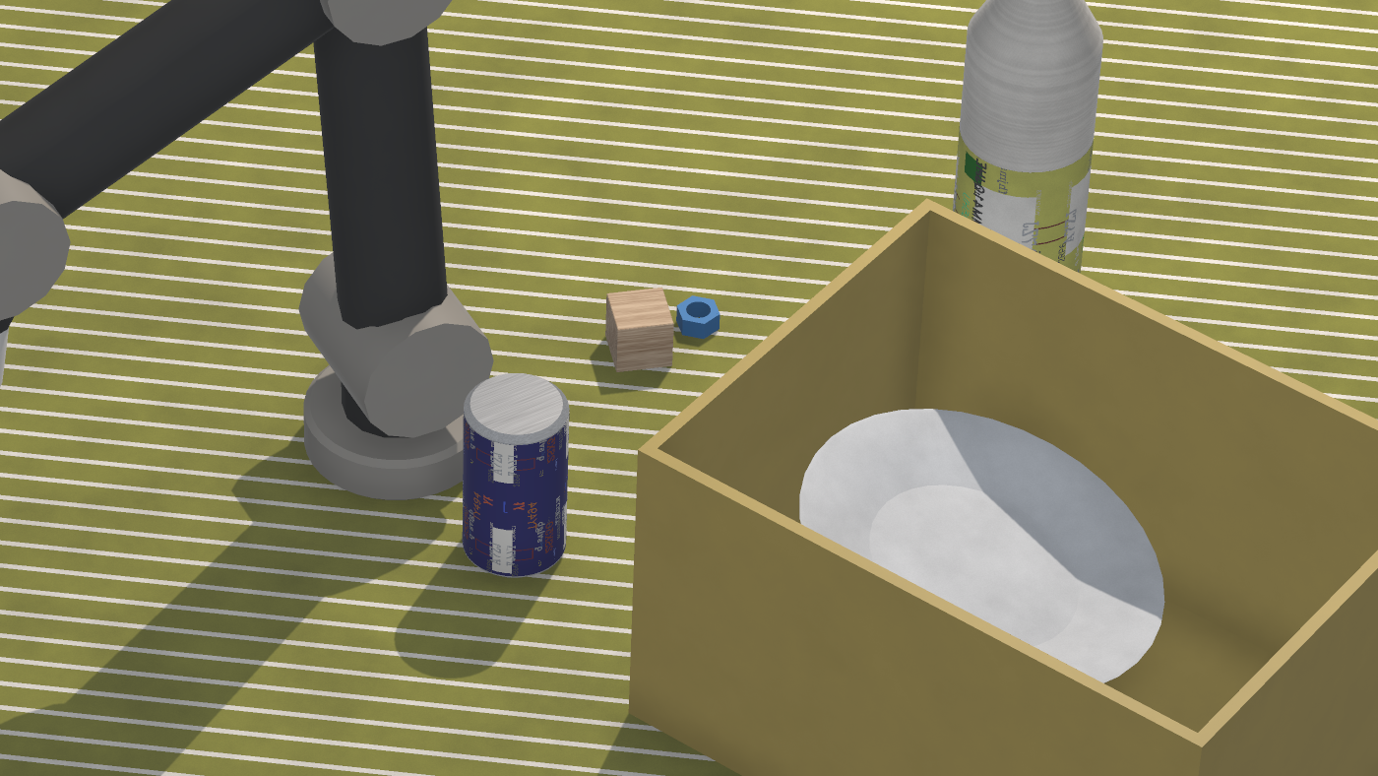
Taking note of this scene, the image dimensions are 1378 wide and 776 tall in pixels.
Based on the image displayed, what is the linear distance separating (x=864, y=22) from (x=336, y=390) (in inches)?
22.42

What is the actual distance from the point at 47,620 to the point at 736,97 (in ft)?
2.278

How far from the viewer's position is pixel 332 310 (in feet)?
12.311

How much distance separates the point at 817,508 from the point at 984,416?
0.207m

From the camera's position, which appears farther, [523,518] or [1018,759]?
[523,518]

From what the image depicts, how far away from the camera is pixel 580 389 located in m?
3.879

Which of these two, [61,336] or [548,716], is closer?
[548,716]

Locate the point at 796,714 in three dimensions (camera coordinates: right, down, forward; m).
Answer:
(0.065, 0.196, 3.551)

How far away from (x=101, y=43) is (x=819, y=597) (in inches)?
35.29

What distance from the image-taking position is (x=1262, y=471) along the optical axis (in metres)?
3.624

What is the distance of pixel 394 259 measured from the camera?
3682mm

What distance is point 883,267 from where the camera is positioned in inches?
144.21

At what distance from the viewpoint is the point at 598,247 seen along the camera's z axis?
398.7 cm

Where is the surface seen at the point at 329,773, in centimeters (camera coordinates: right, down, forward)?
(-22.0, 23.6, 360.7)

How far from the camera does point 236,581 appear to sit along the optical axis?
3732mm

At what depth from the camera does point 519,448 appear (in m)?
3.663
